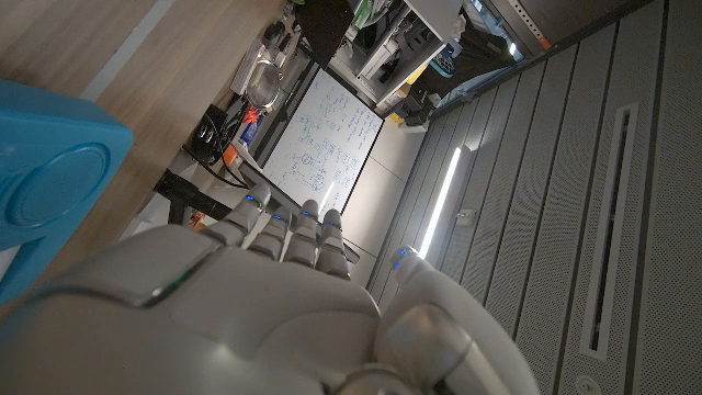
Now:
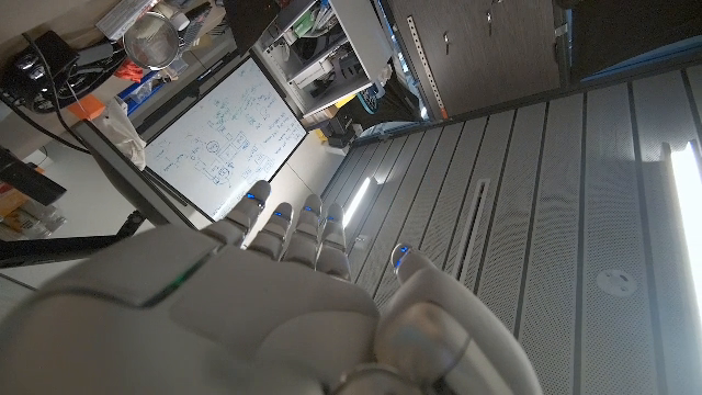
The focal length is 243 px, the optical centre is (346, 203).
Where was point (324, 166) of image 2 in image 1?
[405, 148]
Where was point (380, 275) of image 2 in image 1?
[495, 249]
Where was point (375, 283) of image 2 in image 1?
[491, 259]
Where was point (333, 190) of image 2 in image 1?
[420, 170]
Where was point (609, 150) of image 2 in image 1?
out of view
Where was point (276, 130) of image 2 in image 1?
[355, 126]
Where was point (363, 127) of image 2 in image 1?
[441, 95]
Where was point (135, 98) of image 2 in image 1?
[247, 136]
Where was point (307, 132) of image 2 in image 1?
[383, 119]
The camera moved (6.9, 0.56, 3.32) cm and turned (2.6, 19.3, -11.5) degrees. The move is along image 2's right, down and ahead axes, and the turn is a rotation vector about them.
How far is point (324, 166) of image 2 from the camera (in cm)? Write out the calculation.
Match in image 1: (405, 148)
Lens distortion: small
Without the rotation = (405, 148) rotated by (-2.6, -19.3, 11.5) degrees = (331, 165)
Disparity in x = 331 − 324 = 7 px, too small to triangulate
Depth ≈ 269.6 cm
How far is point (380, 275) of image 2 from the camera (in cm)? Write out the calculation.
Match in image 1: (495, 249)
Lens distortion: small
Without the rotation = (495, 249) rotated by (-2.6, -19.3, 11.5) degrees = (389, 272)
Disparity in x = 389 − 380 = 9 px, too small to triangulate
Depth ≈ 168.6 cm
